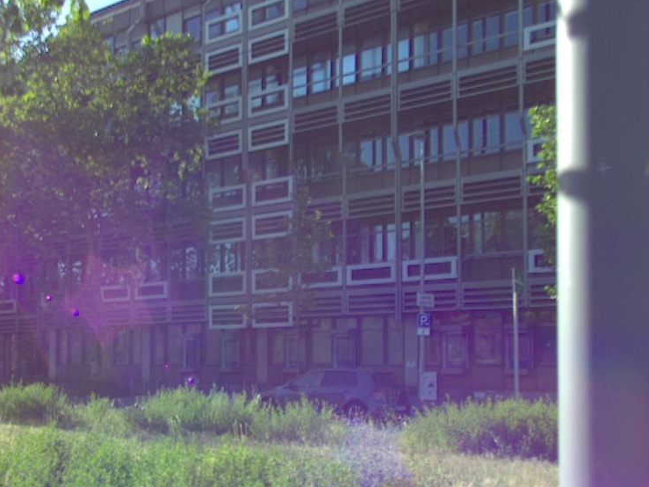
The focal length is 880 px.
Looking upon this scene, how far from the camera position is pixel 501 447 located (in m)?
12.8

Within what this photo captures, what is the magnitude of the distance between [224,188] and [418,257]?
984 cm

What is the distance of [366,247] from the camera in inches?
1595

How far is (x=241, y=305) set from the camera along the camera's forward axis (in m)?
41.4

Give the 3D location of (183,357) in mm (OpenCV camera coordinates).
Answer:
(-7062, 5575, 43947)

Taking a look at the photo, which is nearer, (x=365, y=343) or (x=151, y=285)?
(x=365, y=343)

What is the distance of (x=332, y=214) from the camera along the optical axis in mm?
40160

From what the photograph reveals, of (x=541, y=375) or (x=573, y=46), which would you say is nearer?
(x=573, y=46)

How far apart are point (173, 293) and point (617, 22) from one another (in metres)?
43.0

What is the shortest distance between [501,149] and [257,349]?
1366 centimetres

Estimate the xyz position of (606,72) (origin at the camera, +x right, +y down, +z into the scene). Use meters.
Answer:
(0.79, -0.47, 2.86)

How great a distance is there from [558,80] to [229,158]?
41.8m

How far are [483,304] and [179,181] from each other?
577 inches

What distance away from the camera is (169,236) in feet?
137

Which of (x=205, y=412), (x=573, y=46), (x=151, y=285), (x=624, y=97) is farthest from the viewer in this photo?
(x=151, y=285)

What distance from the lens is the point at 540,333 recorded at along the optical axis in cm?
3552

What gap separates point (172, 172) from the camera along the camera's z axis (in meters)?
37.6

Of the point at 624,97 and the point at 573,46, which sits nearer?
the point at 624,97

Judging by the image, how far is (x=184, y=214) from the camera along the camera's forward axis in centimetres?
4024

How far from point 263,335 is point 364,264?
661 centimetres

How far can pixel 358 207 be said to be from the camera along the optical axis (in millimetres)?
39042

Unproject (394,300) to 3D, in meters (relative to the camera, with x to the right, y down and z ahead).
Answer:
(2.82, 2.37, 38.53)

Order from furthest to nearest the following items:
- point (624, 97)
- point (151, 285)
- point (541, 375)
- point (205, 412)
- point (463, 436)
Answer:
point (151, 285) > point (541, 375) > point (205, 412) > point (463, 436) > point (624, 97)
